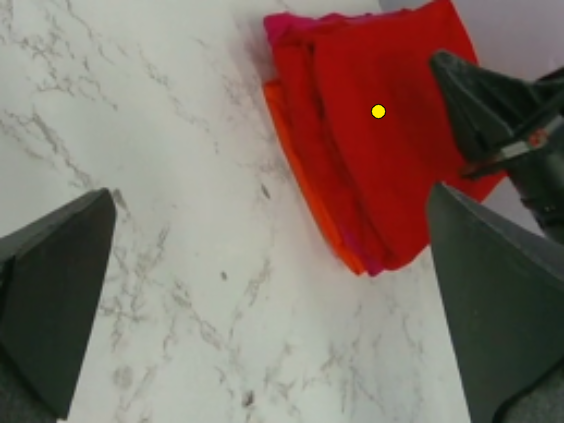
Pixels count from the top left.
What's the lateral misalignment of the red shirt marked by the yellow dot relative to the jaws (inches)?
right by 3.5
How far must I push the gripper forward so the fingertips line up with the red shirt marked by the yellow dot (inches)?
8.9
